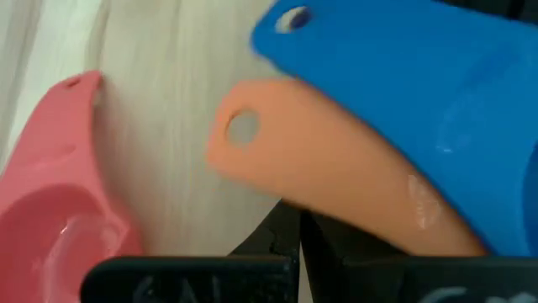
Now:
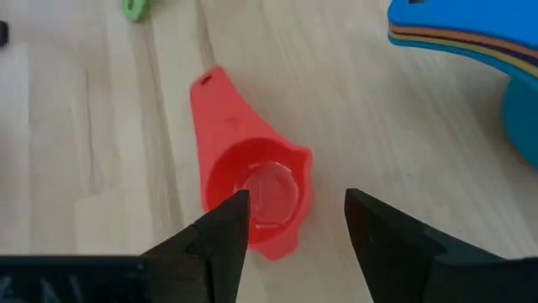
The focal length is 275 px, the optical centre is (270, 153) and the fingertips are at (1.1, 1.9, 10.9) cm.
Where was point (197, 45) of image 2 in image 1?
[87, 39]
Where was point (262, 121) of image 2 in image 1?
[95, 162]
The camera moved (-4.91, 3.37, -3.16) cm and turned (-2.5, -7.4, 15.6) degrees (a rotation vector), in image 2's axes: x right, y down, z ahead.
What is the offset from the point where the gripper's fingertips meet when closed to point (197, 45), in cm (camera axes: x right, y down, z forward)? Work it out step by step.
In image 1: (87, 39)
Lens distortion: small
With the camera's turn undone = (87, 39) rotated by (2.5, 7.4, -15.6) degrees = (109, 80)
Parallax in x = 109 - 197 = -88 px
Pixels from centre = 109 - 270 = -161 px
Depth = (focal length * move right - pixels from centre * move ahead) / parallax = (275 * (-4.91) - (-161) * (-3.16)) / (-88) = (-1350.25 - 508.76) / (-88) = -1859.01 / (-88) = 21.1 cm
Right of the camera = (x - centre x) * depth / focal length = (197 - 270) * 21.1 / 275 = -5.6 cm
Down from the camera = (y - centre y) * depth / focal length = (45 - 153) * 21.1 / 275 = -8.3 cm
From the fingertips = (right, down, depth) - fingertips = (-5.6, -8.3, 21.1) - (1.1, 1.9, 10.9) = (-6.7, -10.2, 10.2) cm
Is that point where the fingertips would close? no
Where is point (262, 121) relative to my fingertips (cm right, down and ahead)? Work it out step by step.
In image 1: (95, 162)
Lens distortion: small
With the camera's turn undone = (95, 162) rotated by (2.5, 7.4, -15.6) degrees = (148, 189)
Parallax in x = 148 - 262 = -114 px
Pixels from centre = 148 - 270 = -122 px
Depth = (focal length * move right - pixels from centre * move ahead) / parallax = (275 * (-4.91) - (-122) * (-3.16)) / (-114) = (-1350.25 - 385.52) / (-114) = -1735.77 / (-114) = 15.2 cm
Right of the camera = (x - centre x) * depth / focal length = (262 - 270) * 15.2 / 275 = -0.4 cm
Down from the camera = (y - centre y) * depth / focal length = (121 - 153) * 15.2 / 275 = -1.8 cm
From the fingertips = (right, down, depth) - fingertips = (-0.4, -1.8, 15.2) - (1.1, 1.9, 10.9) = (-1.5, -3.7, 4.3) cm
Is that point where the fingertips would close? no
